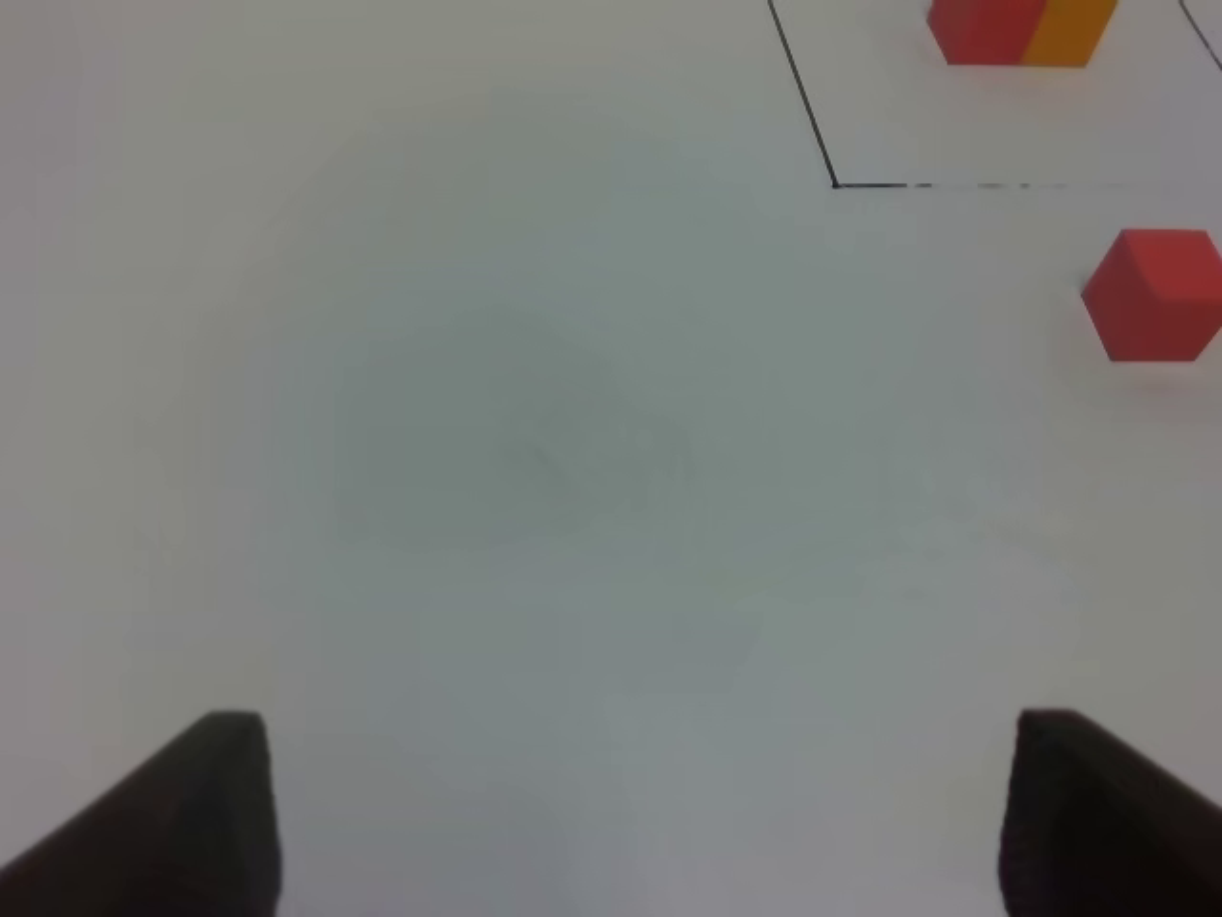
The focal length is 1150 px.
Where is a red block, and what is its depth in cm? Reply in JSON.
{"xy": [1156, 295], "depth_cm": 46.2}
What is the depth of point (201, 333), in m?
0.460
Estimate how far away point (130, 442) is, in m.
0.426
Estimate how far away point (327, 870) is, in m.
0.340
